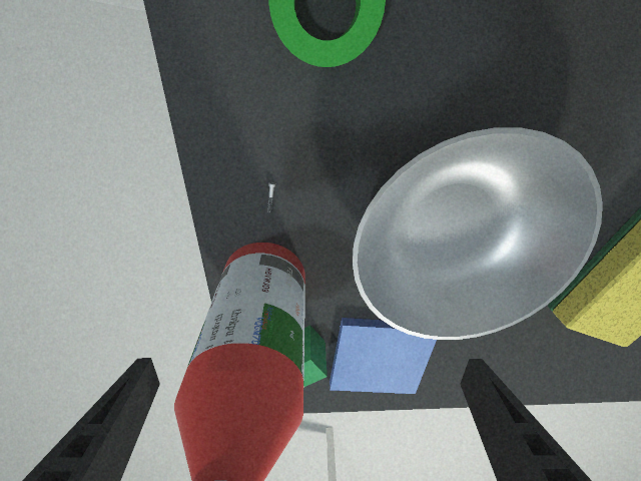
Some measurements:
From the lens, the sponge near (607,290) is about 24.7 centimeters away.
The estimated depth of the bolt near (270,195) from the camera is 22.6 centimeters.
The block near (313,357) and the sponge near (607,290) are 22.3 centimeters apart.
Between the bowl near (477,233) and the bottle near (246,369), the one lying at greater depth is the bowl.
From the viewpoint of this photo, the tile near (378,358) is 30.1 centimeters away.
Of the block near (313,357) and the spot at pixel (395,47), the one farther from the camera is the block near (313,357).
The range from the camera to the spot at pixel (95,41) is 81.9 centimeters.
